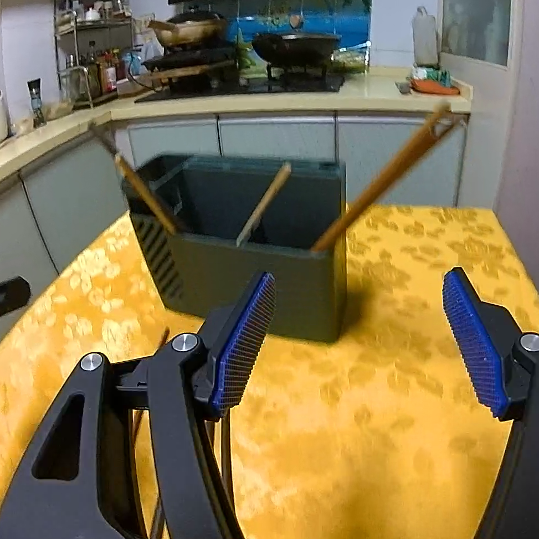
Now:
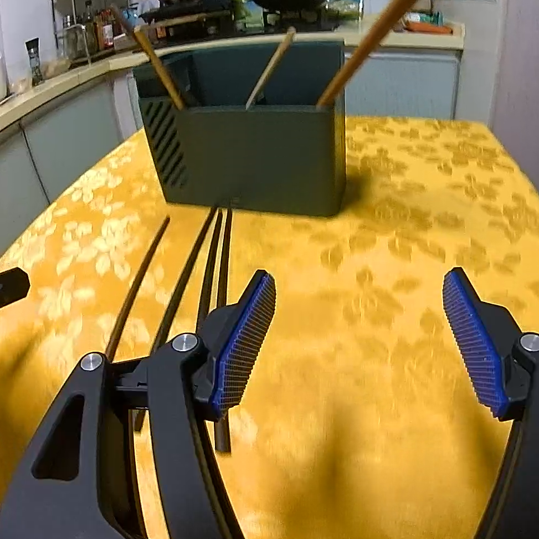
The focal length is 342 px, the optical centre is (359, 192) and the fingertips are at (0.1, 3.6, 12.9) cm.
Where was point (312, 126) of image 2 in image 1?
[310, 267]
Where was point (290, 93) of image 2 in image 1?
[287, 220]
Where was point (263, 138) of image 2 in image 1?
[260, 271]
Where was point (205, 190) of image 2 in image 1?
[203, 304]
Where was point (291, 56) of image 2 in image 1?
[289, 187]
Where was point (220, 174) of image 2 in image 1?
[217, 294]
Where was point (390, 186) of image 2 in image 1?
[392, 304]
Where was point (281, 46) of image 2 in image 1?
[278, 179]
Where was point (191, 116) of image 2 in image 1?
[184, 242]
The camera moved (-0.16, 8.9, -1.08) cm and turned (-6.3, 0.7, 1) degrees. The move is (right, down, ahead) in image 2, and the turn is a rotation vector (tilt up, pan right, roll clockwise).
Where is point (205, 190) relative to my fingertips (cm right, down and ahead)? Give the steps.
Same point in image 1: (203, 304)
Lens distortion: too large to triangulate
Depth by eye ≈ 33.6 cm
Right of the camera ≈ -16.2 cm
Down from the camera ≈ -0.2 cm
From the fingertips = (right, down, depth) - fingertips = (-16.2, -0.2, 33.6) - (0.1, 3.6, 12.9) = (-16.3, -3.8, 20.7) cm
Would the fingertips close on that exact spot? no
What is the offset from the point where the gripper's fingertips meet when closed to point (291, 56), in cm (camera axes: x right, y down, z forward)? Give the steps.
Same point in image 1: (289, 187)
Lens distortion: too large to triangulate
Depth by eye ≈ 29.3 cm
Right of the camera ≈ -6.3 cm
Down from the camera ≈ -12.5 cm
From the fingertips = (right, down, depth) - fingertips = (-6.3, -12.5, 29.3) - (0.1, 3.6, 12.9) = (-6.4, -16.1, 16.4) cm
Would the fingertips close on that exact spot? no
